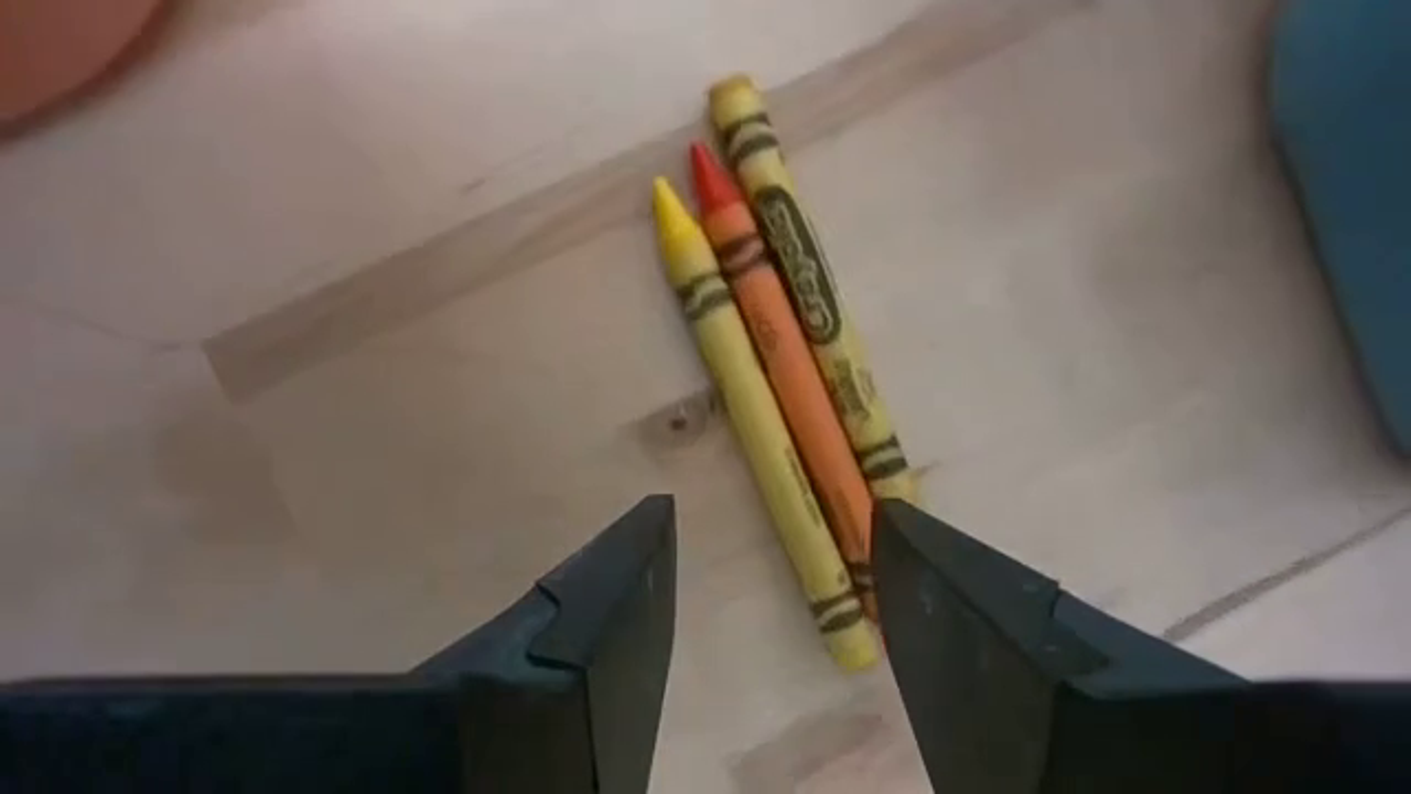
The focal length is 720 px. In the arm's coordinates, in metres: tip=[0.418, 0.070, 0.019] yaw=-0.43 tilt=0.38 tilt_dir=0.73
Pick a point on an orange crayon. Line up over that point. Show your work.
Orange crayon: pixel (785, 356)
Where the gripper would land: (749, 507)
Error right in the image: about 0.005 m
Error up in the image: about 0.028 m
Image right, in the arm's axes = (cos(yaw), sin(yaw)) = (cos(-0.43), sin(-0.43)) = (0.909, -0.417)
Image up, in the arm's axes = (-sin(yaw), cos(yaw)) = (0.417, 0.909)
Move = error right * image right + error up * image up = 0.005 * (0.909, -0.417) + 0.028 * (0.417, 0.909) = (0.016, 0.023) m
Goal = tip + move = (0.418, 0.070) + (0.016, 0.023) = (0.434, 0.093) m
Distance to move = sqrt(0.016^2 + 0.023^2) = 0.028 m
Lined up already (within 0.02 m)? 0.028 >= 0.02, so no
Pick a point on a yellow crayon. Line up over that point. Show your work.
Yellow crayon: pixel (693, 272)
Where the gripper would land: (749, 507)
Error right in the image: about -0.012 m
Error up in the image: about 0.042 m
Image right, in the arm's axes = (cos(yaw), sin(yaw)) = (cos(-0.43), sin(-0.43)) = (0.909, -0.417)
Image up, in the arm's axes = (-sin(yaw), cos(yaw)) = (0.417, 0.909)
Move = error right * image right + error up * image up = -0.012 * (0.909, -0.417) + 0.042 * (0.417, 0.909) = (0.007, 0.043) m
Goal = tip + move = (0.418, 0.070) + (0.007, 0.043) = (0.425, 0.113) m
Distance to move = sqrt(0.007^2 + 0.043^2) = 0.044 m
Lined up already (within 0.02 m)? 0.044 >= 0.02, so no
